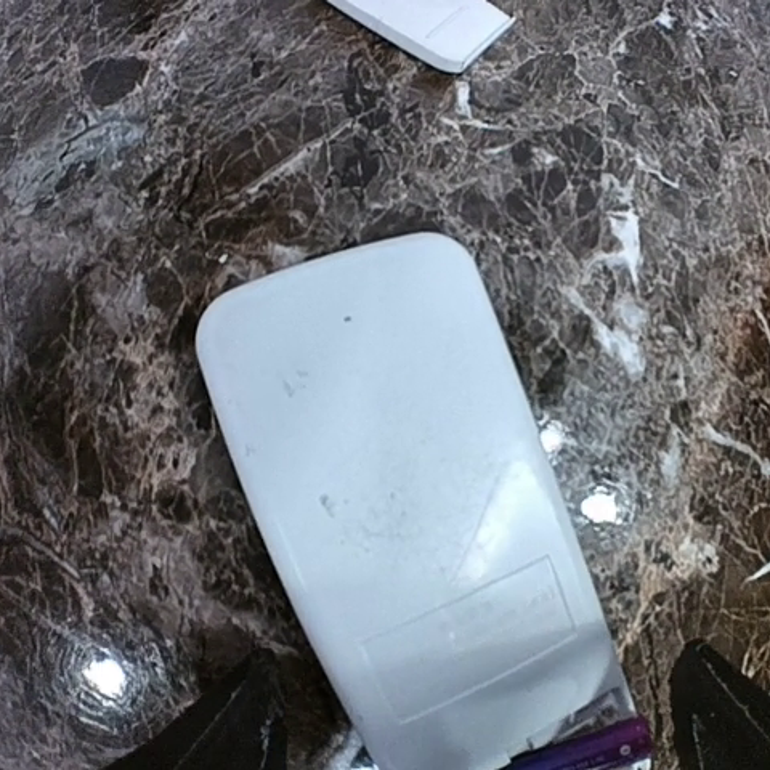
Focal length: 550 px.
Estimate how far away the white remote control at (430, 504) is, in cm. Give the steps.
Real size ≈ 5.2 cm
Edges: (273, 562), (547, 461)
Apparent size = √((547 - 273)² + (562 - 461)²) = 292 px
Depth = focal length × real size / apparent size = 550 × 5.2 / 292 = 9.8 cm
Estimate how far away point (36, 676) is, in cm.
8.0
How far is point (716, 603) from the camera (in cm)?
12.9
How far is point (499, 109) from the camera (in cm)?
12.7
